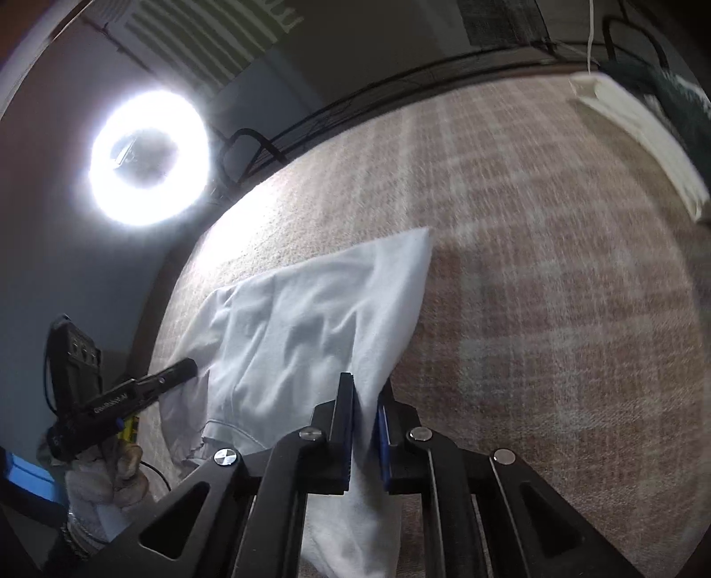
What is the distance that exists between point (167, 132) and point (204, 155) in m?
0.095

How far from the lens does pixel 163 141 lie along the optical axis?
1.067 feet

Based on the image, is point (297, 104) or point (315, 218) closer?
point (315, 218)

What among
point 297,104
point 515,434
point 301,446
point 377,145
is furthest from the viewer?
point 297,104

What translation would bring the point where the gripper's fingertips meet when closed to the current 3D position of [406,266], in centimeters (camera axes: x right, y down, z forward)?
(2.3, -5.7, 0.9)

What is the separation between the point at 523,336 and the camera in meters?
0.107

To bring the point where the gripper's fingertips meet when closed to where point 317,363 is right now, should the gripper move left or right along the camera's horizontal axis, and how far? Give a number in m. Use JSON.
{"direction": "left", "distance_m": 0.025}

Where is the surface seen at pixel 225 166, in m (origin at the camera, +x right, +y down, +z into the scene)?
(-0.478, -0.504, 0.803)

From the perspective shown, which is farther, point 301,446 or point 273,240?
point 273,240

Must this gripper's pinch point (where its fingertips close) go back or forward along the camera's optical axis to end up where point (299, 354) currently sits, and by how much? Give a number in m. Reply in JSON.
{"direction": "forward", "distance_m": 0.032}

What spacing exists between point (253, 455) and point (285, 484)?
21 millimetres

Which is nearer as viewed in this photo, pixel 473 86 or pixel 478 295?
pixel 478 295

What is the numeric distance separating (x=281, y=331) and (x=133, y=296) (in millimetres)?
2339

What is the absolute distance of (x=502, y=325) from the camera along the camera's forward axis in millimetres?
115

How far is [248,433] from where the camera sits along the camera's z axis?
6.26 inches

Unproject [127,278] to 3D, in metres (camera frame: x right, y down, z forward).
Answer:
(-1.863, -0.228, 1.613)

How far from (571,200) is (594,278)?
0.054 m

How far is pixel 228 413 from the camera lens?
17.0cm

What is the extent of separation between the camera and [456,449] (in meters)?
0.068

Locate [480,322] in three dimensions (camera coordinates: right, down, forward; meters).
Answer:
(0.058, 0.007, 0.123)

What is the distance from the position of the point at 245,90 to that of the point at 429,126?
51.46 inches

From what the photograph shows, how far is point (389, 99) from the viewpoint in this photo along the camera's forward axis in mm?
542

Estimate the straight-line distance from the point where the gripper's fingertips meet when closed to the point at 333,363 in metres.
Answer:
0.024

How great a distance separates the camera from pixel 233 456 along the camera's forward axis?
0.064 meters

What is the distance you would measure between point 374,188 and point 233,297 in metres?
0.159

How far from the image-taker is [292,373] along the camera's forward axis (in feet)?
0.514

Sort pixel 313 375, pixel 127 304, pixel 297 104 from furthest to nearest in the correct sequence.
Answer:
pixel 127 304, pixel 297 104, pixel 313 375
